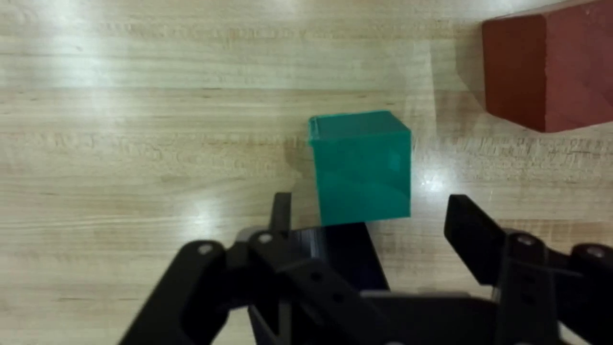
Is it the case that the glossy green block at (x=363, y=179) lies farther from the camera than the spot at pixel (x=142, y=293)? No
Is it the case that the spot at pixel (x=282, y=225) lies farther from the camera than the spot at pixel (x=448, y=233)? No
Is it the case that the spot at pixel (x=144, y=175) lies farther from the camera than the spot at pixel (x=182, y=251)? Yes
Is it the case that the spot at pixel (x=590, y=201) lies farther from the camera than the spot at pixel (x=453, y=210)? Yes
